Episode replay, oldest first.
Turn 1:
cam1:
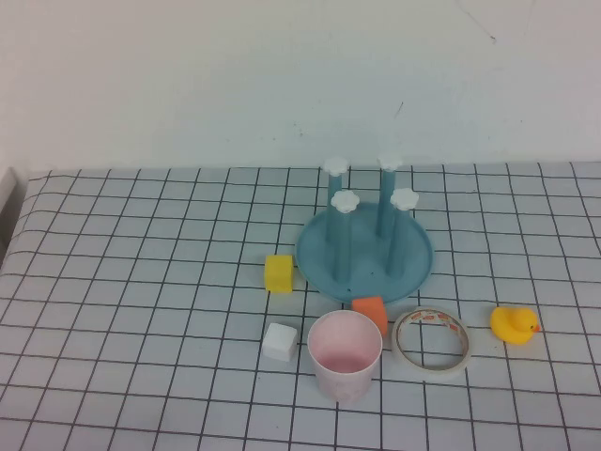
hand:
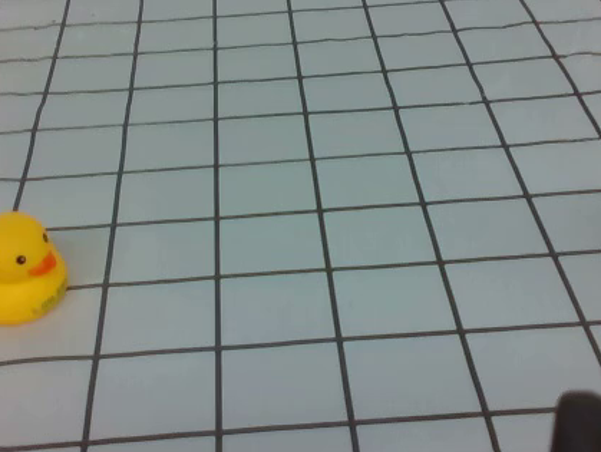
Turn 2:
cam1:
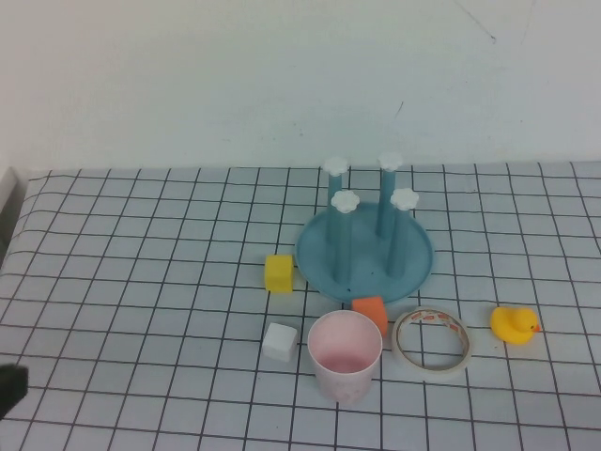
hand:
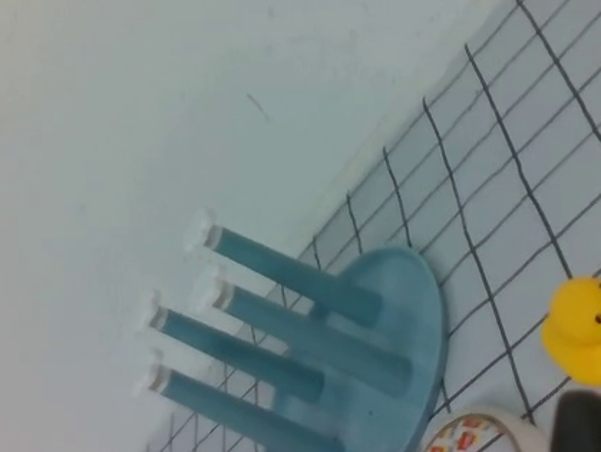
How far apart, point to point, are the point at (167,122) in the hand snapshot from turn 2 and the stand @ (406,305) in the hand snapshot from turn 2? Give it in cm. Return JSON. {"answer_cm": 20.5}
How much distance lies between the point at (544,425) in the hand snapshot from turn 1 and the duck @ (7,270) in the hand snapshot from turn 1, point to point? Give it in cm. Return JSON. {"answer_cm": 19.6}
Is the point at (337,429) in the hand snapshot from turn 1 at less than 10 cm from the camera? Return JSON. {"answer": false}
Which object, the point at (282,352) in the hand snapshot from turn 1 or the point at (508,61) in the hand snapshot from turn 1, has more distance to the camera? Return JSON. {"answer": "point at (508,61) in the hand snapshot from turn 1"}
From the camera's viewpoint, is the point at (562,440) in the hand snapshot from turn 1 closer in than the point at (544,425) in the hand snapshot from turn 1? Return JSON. {"answer": true}
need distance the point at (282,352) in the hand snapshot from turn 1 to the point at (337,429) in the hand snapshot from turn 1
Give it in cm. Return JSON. {"answer_cm": 3.8}
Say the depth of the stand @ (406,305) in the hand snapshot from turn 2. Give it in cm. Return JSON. {"answer_cm": 49.2}
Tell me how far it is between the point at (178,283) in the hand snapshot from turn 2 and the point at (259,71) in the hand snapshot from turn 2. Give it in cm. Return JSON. {"answer_cm": 18.3}
